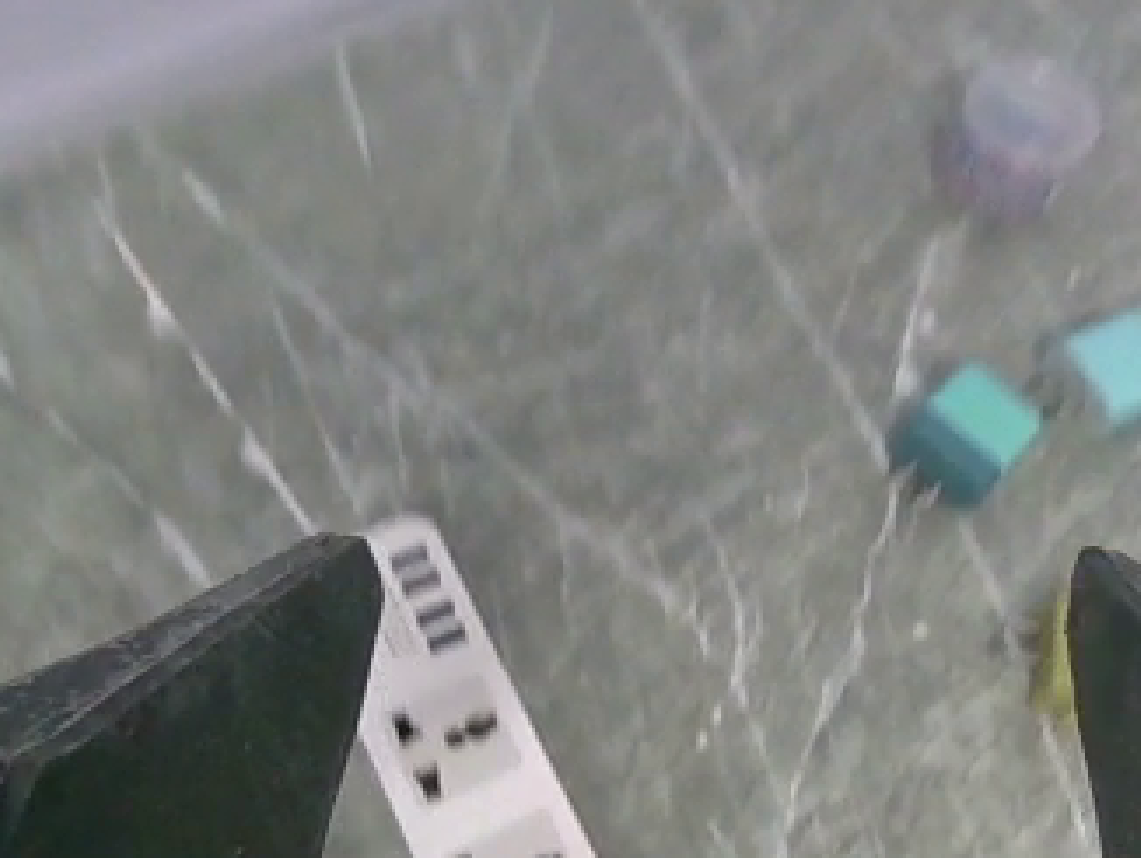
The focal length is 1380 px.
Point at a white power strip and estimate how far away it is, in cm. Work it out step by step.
Pixel: (502, 845)
Endpoints: (387, 797), (532, 728)
Span in pixels = √((532 - 387)² + (797 - 728)²) = 161 px
True span ≈ 4.8 cm
Distance = focal length · true span / span in pixels = 1380 · 4.8 / 161 = 41.1 cm
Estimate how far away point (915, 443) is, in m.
0.531
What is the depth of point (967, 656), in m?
0.510
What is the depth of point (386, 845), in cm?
43.7
